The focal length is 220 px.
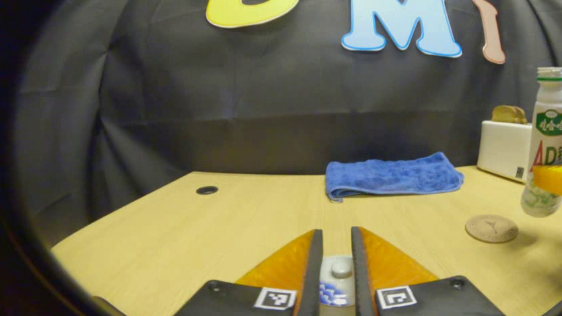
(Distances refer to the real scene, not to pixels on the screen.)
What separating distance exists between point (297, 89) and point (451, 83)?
0.469m

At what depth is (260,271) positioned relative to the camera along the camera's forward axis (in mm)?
94

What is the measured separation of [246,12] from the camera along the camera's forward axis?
517mm

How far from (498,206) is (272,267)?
17.68 inches

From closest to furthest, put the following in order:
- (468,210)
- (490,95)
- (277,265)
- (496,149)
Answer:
(277,265), (468,210), (496,149), (490,95)

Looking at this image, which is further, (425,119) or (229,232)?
(425,119)

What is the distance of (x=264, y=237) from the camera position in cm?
33.1

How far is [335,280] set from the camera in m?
0.090

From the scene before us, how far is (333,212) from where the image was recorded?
1.310 feet

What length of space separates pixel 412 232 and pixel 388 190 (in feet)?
0.567

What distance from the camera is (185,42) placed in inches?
22.02

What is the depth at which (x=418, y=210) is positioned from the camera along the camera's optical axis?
0.339 metres

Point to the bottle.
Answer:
[547,144]

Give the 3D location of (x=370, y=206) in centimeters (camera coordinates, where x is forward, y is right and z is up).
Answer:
(40.2, 17.7, -11.5)

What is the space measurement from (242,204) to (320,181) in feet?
0.752

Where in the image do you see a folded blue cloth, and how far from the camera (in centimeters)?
(393, 175), 47.5 centimeters

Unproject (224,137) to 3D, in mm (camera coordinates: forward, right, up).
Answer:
(631, -172, 66)

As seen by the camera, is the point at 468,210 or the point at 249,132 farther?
the point at 249,132

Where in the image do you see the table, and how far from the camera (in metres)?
[182, 235], 0.326 metres

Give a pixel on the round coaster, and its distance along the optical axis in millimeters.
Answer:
(491,228), 199 millimeters

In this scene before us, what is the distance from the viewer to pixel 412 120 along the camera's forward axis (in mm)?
522
